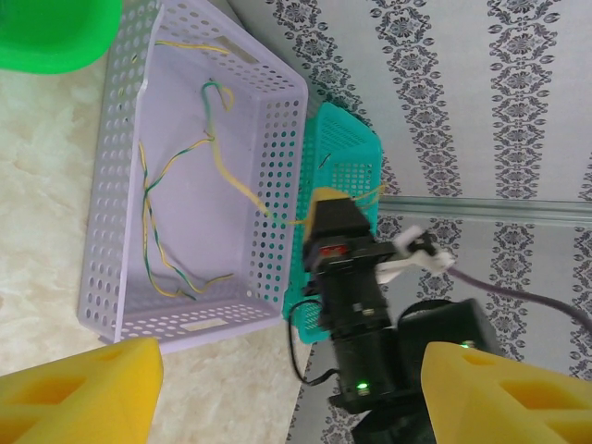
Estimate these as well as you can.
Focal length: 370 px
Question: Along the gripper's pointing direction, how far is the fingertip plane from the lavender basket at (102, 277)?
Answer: 7.9 inches

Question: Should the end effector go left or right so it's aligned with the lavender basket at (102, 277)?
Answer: Left

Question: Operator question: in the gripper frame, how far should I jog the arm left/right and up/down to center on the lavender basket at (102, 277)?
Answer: 6.7 inches to the left and 4.4 inches down

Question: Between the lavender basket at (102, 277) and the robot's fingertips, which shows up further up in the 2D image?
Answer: The lavender basket at (102, 277)

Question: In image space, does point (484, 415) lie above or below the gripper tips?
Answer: Below

